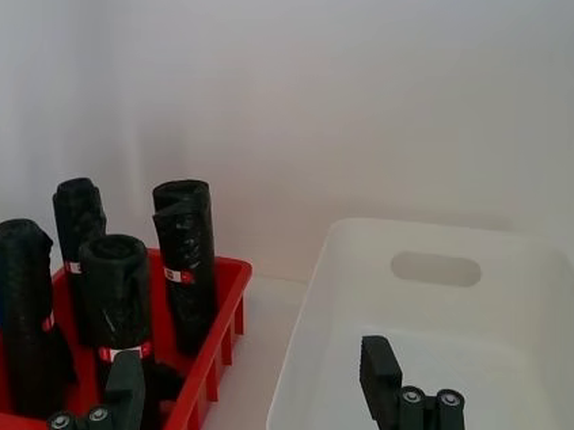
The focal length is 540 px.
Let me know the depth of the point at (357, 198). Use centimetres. approximately 56.9 cm
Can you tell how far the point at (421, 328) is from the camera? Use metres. approximately 0.527 m
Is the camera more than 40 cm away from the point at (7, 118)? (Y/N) Y
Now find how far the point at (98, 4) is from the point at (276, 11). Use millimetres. approximately 191 mm
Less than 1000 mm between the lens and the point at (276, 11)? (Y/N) Y
